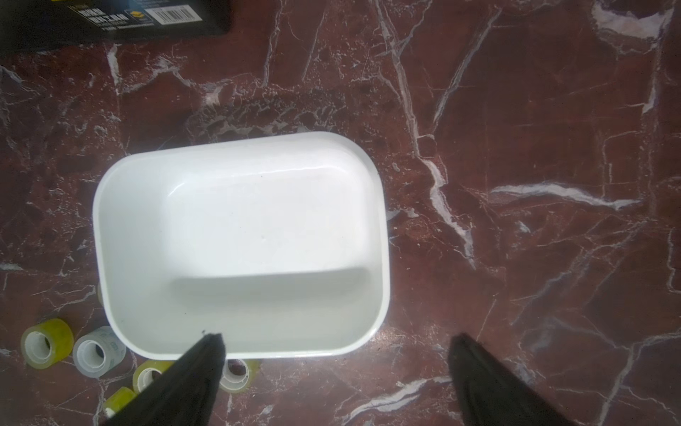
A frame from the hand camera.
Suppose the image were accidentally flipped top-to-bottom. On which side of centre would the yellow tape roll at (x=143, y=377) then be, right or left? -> Left
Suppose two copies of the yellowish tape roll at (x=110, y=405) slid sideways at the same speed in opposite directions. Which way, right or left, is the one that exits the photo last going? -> Right
